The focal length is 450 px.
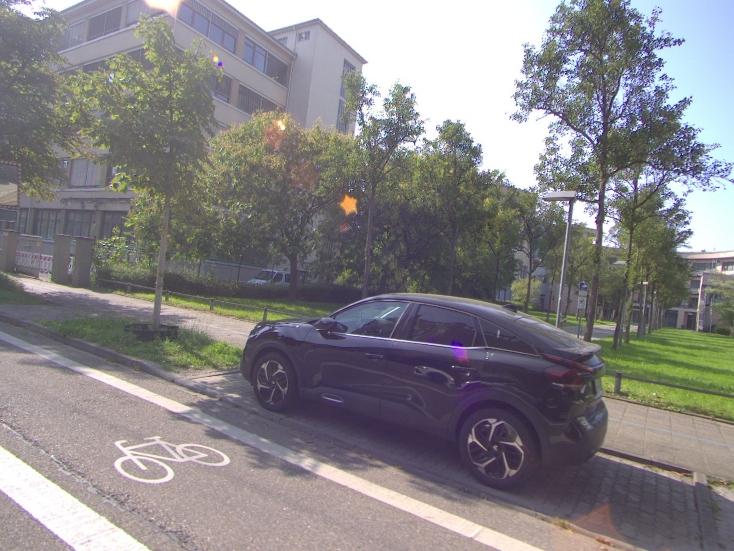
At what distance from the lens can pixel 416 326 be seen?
4581 millimetres

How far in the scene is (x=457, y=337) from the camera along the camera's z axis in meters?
4.26

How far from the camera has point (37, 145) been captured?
1539cm

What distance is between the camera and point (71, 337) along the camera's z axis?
26.1 feet

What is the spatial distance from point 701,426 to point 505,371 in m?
4.71

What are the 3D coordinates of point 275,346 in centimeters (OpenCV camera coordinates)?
(-106, 80, 528)

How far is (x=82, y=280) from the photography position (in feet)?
59.4

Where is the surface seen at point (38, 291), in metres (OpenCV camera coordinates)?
(-10.64, 0.53, 15.15)

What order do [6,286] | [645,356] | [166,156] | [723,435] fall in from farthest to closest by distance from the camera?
1. [645,356]
2. [6,286]
3. [166,156]
4. [723,435]

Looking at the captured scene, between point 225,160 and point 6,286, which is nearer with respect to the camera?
point 6,286

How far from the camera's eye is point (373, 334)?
5.05 m

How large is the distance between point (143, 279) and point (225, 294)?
4449 mm

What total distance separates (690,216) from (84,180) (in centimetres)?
4108

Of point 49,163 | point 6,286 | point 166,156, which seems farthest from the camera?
point 49,163

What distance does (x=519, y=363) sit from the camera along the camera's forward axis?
3.83 metres

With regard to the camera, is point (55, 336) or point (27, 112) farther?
point (27, 112)

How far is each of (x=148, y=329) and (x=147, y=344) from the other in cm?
81

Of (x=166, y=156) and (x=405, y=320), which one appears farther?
(x=166, y=156)

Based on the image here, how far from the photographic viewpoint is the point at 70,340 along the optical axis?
307 inches

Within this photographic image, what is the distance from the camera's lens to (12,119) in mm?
14372

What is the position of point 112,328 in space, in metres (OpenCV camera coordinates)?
(-4.87, 0.97, 8.87)

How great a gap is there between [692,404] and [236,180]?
594 inches

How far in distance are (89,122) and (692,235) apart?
33.4 meters
